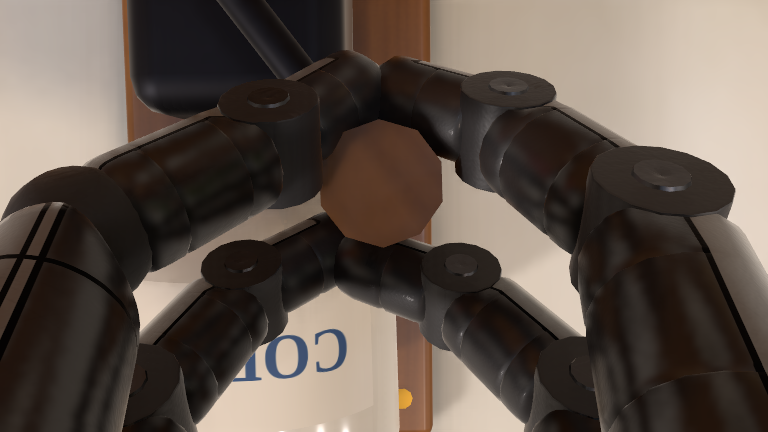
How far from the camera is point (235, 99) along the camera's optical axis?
0.10 meters

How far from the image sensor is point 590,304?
7.2 cm

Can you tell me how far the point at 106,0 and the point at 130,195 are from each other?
260 millimetres

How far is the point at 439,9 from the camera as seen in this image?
0.995ft

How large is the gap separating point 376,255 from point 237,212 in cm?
4.3

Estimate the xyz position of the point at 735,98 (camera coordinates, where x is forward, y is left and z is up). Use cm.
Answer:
(30.8, -17.0, 5.7)

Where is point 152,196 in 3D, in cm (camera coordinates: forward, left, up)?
(8.3, 3.0, 0.3)

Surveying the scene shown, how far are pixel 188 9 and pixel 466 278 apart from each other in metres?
0.13

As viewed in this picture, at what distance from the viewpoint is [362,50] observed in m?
0.29

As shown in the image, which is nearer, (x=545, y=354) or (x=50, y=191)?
(x=50, y=191)

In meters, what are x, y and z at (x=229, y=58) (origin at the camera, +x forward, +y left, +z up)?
(0.196, 0.048, 0.049)

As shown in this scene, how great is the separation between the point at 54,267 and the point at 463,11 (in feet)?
0.88

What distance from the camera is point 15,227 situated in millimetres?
71

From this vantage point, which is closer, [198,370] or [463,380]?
[198,370]

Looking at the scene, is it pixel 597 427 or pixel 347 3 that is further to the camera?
pixel 347 3

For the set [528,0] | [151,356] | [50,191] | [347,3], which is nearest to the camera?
[50,191]

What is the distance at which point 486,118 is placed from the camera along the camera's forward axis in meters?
0.10

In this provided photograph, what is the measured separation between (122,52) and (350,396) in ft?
0.67

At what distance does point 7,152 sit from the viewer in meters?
0.31

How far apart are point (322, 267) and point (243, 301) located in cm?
2.1

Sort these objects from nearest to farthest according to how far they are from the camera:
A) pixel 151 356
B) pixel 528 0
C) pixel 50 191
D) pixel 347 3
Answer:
pixel 50 191, pixel 151 356, pixel 347 3, pixel 528 0

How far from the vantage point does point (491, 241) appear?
0.31 meters

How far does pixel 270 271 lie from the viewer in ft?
0.41
